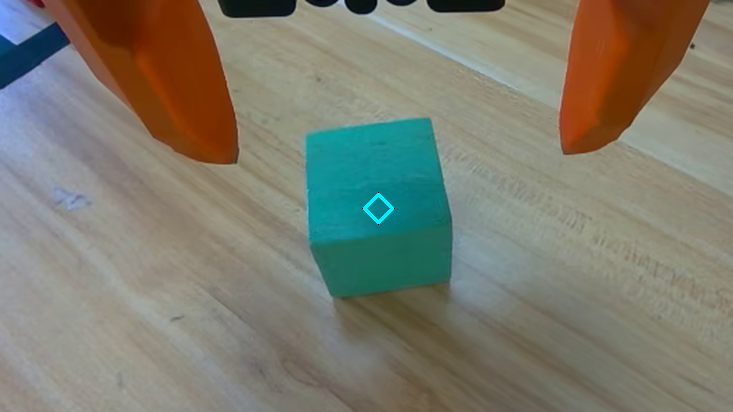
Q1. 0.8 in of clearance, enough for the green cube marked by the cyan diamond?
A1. no

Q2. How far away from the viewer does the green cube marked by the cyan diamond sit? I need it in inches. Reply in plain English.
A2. Somewhere near 6.1 in.

